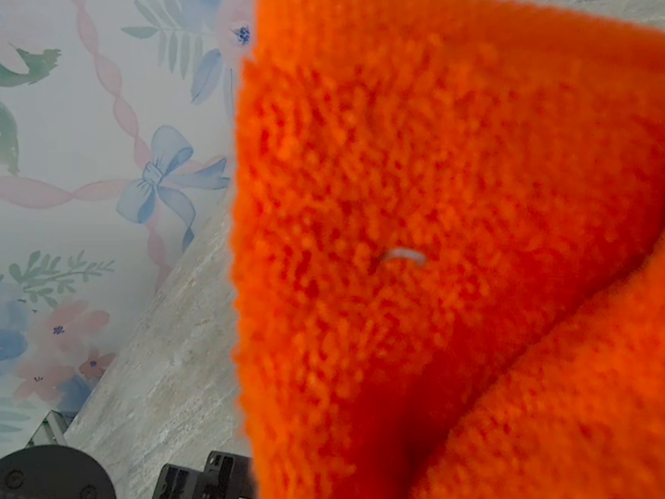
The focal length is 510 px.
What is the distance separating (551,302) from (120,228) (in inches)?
32.08

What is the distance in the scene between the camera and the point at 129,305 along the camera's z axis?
2.726 ft

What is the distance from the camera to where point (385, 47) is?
0.177 feet

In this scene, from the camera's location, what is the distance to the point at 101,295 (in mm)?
805

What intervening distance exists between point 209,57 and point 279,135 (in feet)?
2.77

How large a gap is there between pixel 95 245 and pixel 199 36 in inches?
12.95

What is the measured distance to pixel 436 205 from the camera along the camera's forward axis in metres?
0.06

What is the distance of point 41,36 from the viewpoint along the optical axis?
2.321ft

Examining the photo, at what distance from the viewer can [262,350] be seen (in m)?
0.06

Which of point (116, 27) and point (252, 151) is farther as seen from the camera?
point (116, 27)

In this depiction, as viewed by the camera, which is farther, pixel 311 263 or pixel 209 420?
pixel 209 420

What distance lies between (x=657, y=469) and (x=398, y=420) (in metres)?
0.03

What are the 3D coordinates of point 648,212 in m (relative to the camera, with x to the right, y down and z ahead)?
(0.038, -0.004, 0.056)

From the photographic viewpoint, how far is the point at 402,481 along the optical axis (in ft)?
0.21

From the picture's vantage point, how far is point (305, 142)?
0.182ft

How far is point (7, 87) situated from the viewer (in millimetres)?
697

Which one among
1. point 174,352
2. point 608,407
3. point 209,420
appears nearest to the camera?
point 608,407

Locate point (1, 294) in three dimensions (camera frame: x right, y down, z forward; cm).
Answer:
(-42.1, 5.4, 73.6)

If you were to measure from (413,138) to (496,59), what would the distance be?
12 millimetres

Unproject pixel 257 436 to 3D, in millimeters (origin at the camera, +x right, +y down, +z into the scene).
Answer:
(-9, 21, 63)

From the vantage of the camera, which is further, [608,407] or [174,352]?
[174,352]

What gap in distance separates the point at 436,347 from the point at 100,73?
0.80 m

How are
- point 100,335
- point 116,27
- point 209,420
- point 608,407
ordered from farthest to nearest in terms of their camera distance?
point 100,335 → point 116,27 → point 209,420 → point 608,407
